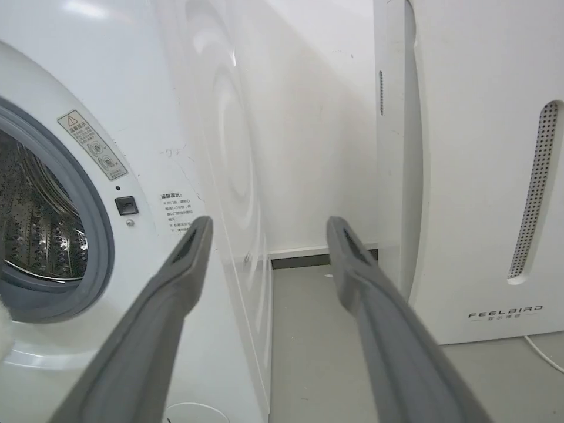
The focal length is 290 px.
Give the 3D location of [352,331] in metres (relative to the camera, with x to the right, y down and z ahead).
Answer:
(0.171, 0.295, 0.717)

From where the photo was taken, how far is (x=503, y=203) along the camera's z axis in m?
0.469

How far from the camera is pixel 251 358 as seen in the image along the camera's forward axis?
444 millimetres

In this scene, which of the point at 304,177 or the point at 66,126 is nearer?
the point at 66,126

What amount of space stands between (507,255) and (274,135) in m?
0.572

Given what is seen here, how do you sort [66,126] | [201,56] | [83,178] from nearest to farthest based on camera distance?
1. [66,126]
2. [83,178]
3. [201,56]

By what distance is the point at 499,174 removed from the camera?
17.64 inches

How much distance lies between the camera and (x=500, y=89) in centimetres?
39.8

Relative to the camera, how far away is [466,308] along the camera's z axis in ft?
1.905

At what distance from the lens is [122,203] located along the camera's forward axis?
1.062ft

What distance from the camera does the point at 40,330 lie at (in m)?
0.416

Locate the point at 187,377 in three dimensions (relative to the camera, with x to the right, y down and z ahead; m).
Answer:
(-0.142, 0.250, 0.423)

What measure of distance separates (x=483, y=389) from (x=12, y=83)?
0.854 metres

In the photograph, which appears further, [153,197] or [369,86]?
[369,86]

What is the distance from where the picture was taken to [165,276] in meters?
0.081

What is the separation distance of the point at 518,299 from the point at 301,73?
0.677 meters

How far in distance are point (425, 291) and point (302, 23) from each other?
649mm

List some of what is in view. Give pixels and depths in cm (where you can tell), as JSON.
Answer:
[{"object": "steel drum", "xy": [7, 194]}, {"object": "white FEELBIRD appliance", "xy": [494, 177], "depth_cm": 45.0}]
